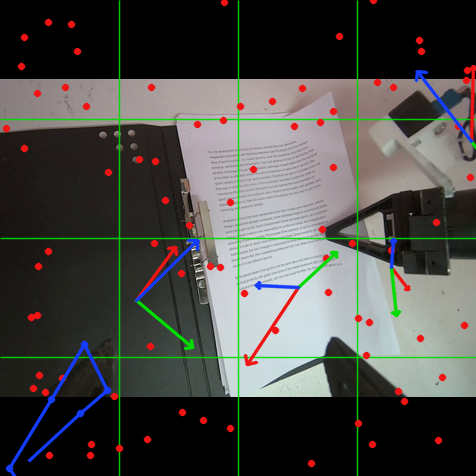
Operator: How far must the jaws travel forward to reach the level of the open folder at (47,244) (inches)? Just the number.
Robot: 4.9
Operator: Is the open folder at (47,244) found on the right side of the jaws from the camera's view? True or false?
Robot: false
